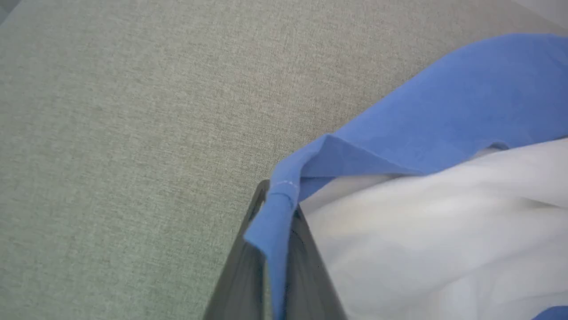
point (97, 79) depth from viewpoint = 141 mm.
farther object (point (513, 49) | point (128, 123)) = Point (513, 49).
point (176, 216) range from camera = 123 mm.
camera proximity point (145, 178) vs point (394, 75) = Point (145, 178).
